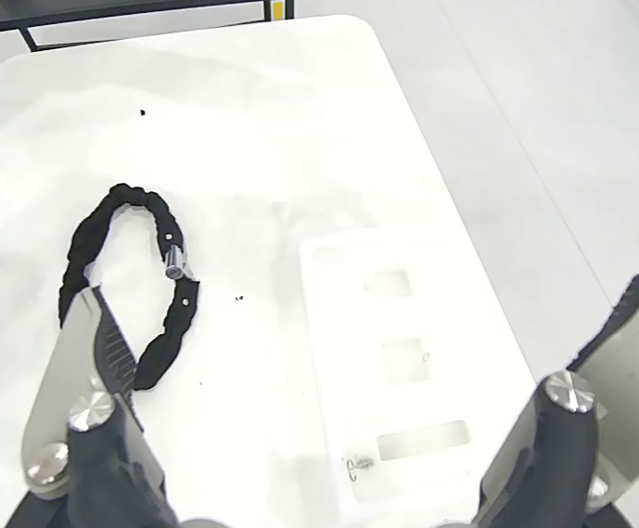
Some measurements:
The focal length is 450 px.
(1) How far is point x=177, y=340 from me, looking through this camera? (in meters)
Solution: 0.503
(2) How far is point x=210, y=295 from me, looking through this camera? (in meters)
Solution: 0.540
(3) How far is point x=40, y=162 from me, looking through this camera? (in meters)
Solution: 0.604
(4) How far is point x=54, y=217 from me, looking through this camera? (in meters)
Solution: 0.571
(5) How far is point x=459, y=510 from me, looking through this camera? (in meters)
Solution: 0.422
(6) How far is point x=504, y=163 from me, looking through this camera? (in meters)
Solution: 1.396
